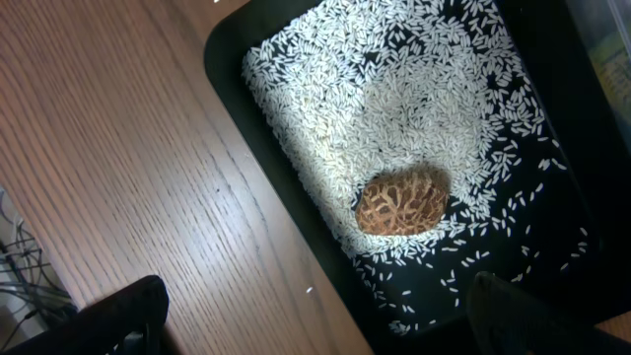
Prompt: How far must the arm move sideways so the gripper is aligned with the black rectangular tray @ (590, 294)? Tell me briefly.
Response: Measured left/right from the fingertips, the black rectangular tray @ (590, 294) sits 0.192m right.

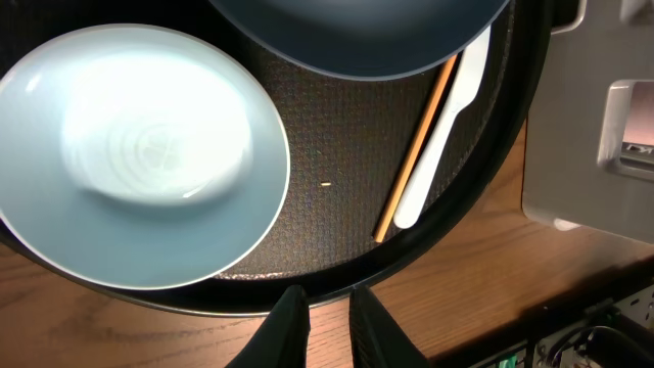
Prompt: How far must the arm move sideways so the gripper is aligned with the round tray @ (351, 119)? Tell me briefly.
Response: Measured left/right from the fingertips, the round tray @ (351, 119) sits 0.015m right.

